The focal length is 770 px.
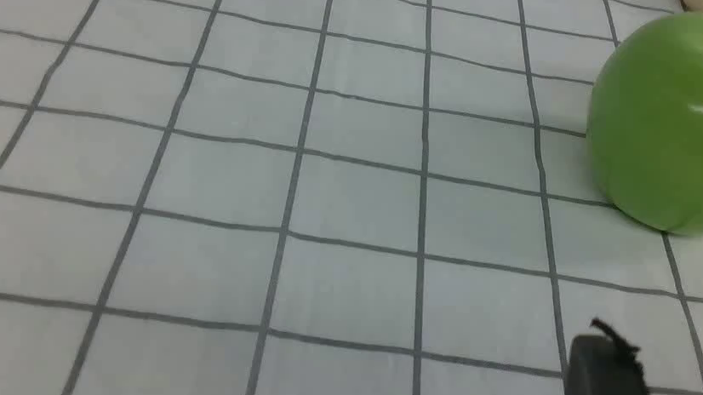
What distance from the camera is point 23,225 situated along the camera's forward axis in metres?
0.251

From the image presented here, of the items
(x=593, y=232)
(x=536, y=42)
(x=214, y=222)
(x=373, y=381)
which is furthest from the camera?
(x=536, y=42)

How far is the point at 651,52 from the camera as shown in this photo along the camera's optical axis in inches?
10.47

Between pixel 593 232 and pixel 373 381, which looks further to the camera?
pixel 593 232

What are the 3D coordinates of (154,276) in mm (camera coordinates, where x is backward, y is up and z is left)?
(-245, -25, 62)

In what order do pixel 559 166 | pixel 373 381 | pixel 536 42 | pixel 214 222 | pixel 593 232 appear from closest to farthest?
pixel 373 381
pixel 214 222
pixel 593 232
pixel 559 166
pixel 536 42

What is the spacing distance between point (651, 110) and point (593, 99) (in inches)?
1.30

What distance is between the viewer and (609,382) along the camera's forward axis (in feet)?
0.320

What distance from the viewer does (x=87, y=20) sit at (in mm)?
327

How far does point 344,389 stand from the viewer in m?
0.228

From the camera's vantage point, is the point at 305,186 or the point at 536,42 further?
the point at 536,42

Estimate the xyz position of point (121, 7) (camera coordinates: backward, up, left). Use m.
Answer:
(-0.337, 0.082, 0.098)

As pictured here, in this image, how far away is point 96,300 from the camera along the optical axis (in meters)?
0.236

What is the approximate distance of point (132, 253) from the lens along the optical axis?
0.250 m

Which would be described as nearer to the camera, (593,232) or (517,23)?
(593,232)

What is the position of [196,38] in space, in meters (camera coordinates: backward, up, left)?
(-0.330, 0.067, 0.066)

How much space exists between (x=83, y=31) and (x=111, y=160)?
0.249ft

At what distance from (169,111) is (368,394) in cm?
13.6

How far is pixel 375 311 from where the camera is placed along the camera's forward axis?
249 mm

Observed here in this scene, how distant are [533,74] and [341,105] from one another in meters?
0.098

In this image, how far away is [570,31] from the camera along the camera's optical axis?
0.384 m

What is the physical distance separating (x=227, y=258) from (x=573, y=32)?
225mm

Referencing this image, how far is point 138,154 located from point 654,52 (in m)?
0.186
